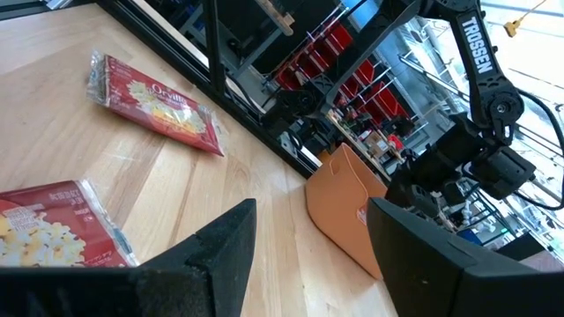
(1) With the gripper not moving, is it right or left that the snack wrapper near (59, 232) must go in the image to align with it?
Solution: right
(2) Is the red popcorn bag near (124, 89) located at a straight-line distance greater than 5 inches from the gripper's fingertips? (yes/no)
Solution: yes
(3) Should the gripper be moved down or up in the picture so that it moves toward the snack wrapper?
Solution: down
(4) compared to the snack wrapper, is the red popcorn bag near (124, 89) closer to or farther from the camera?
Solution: farther
